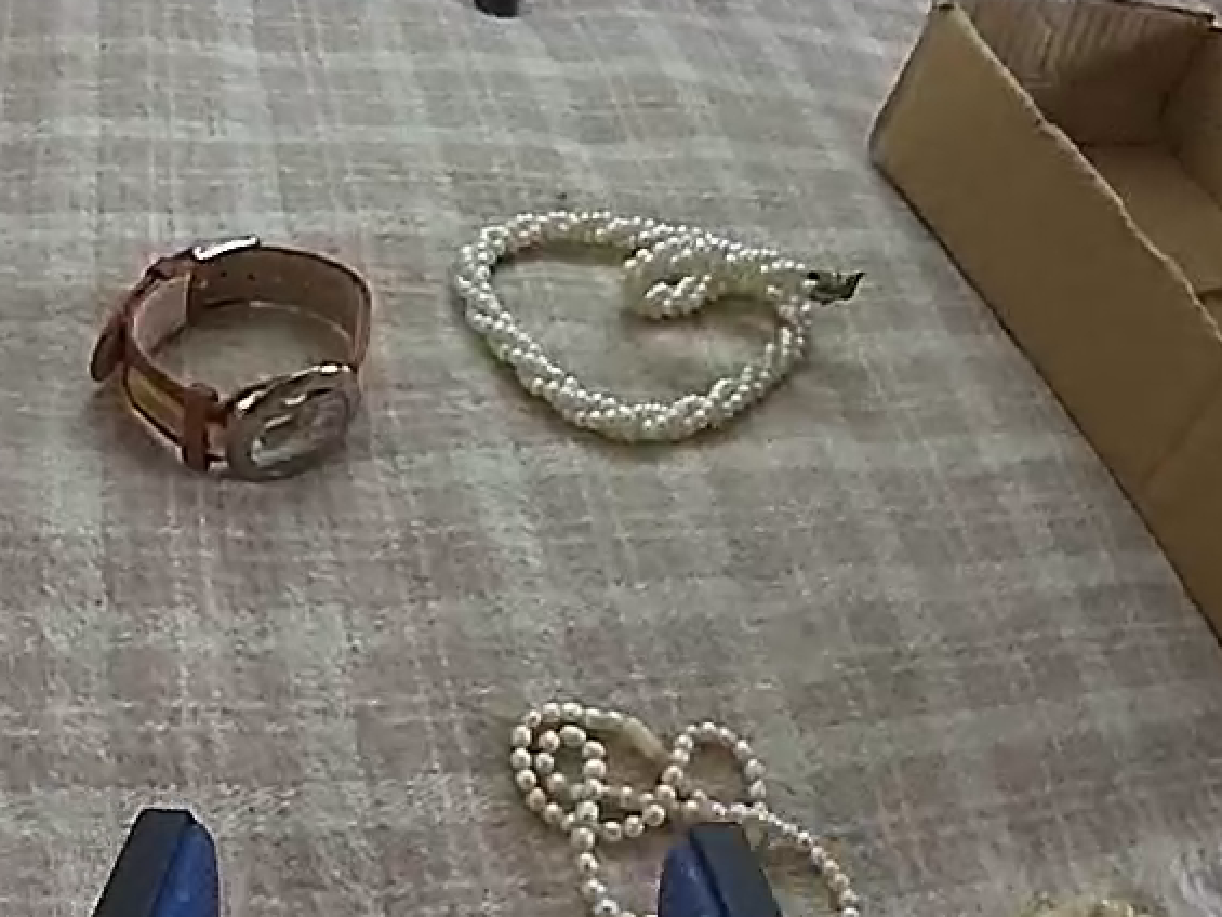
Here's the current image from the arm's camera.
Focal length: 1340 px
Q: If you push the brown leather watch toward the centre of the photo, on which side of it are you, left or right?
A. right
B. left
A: B
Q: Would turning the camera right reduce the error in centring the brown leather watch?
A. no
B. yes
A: A
